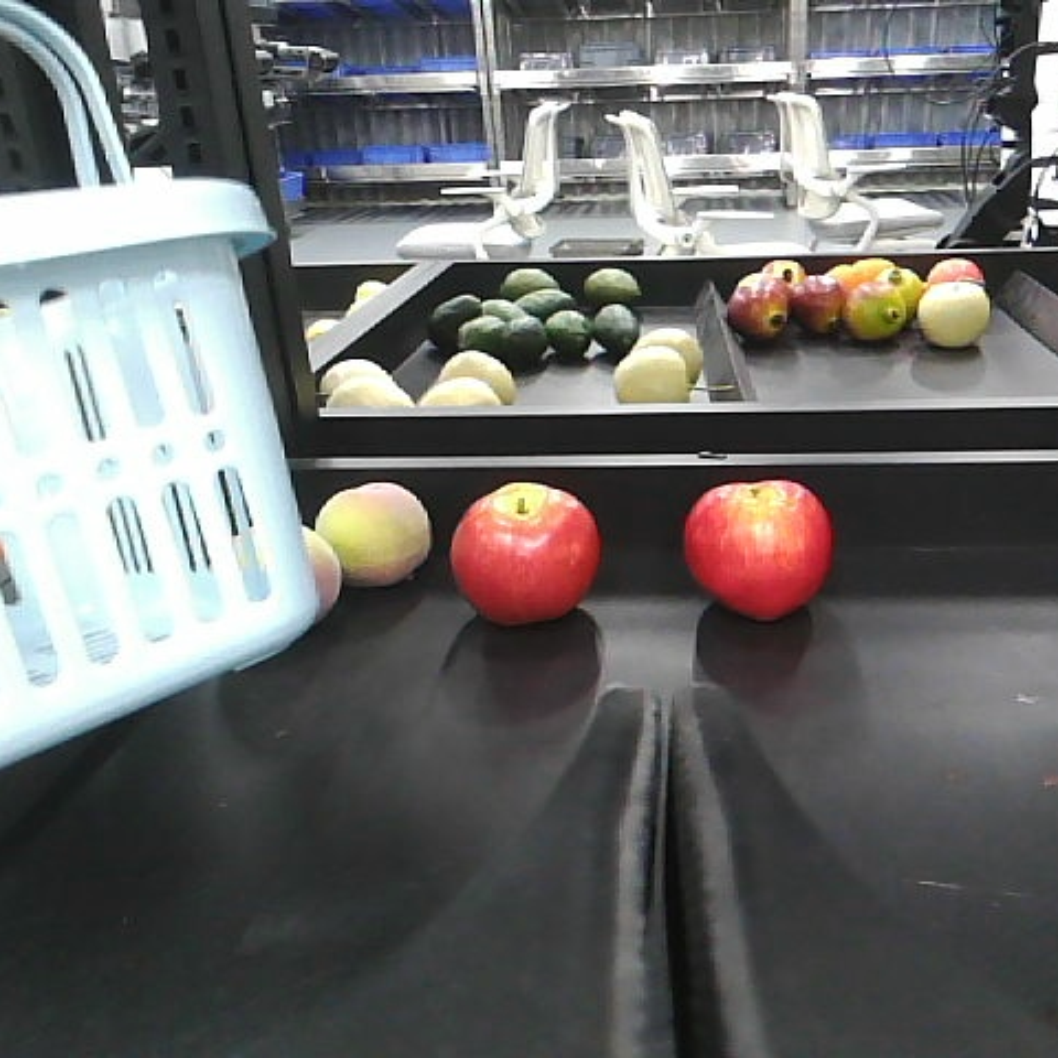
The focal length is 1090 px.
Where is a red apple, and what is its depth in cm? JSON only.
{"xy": [759, 538], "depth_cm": 69.6}
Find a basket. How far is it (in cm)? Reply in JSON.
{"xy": [170, 494], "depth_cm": 39.4}
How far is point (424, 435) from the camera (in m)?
0.934
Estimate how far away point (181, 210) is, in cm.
36.5
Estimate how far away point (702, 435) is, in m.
0.921
